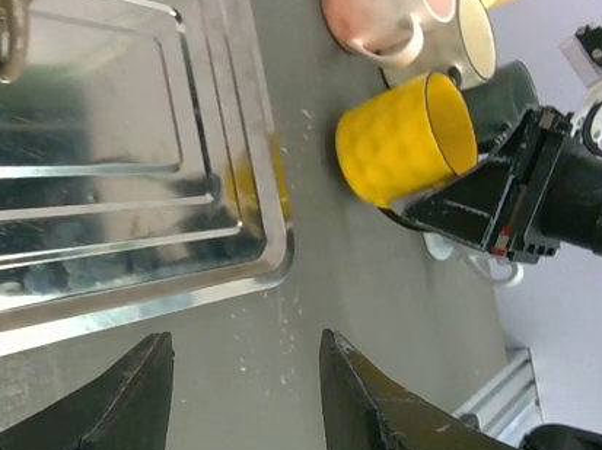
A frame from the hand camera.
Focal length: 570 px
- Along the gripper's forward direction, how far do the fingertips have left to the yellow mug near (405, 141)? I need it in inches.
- Roughly 10.4 inches.
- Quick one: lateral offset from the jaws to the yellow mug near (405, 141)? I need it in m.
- 0.118 meters to the right.
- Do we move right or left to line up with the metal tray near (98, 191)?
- Left.
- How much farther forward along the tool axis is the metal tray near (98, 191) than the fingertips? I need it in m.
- Roughly 0.157 meters.
